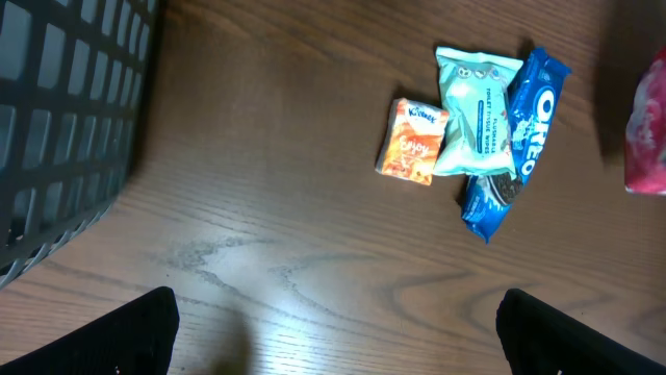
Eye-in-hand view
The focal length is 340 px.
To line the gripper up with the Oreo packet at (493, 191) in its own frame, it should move 15.6cm to the right and 7.7cm down.
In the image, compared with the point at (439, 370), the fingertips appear higher.
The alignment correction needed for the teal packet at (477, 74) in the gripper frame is 13.0cm to the right and 3.0cm up.
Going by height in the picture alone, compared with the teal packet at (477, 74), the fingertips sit lower.
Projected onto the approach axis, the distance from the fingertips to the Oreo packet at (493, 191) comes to 22.8cm.
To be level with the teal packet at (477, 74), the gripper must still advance 25.4cm.
